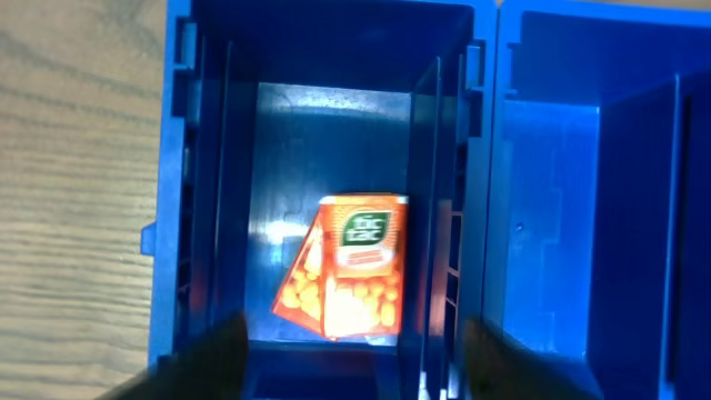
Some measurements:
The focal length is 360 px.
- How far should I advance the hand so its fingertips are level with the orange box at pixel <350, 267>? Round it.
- 5cm forward.
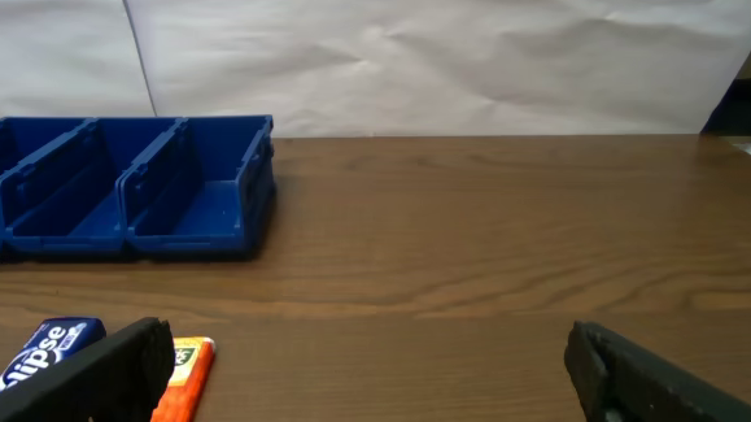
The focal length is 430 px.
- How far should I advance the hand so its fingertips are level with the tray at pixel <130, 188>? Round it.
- 23cm forward.
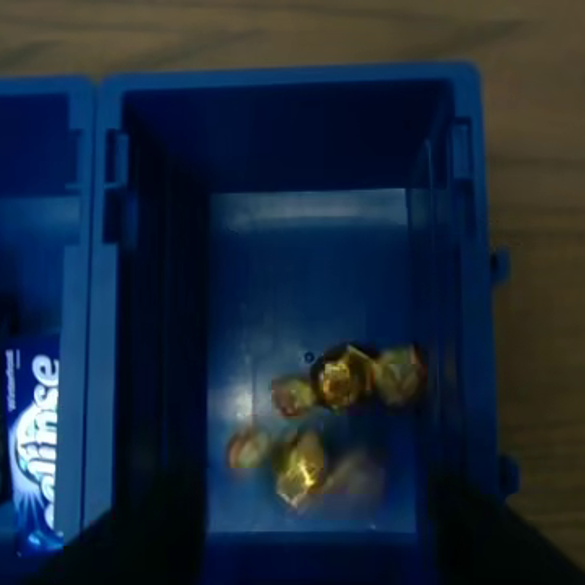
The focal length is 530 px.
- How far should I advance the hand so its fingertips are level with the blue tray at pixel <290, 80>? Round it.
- 7cm forward.
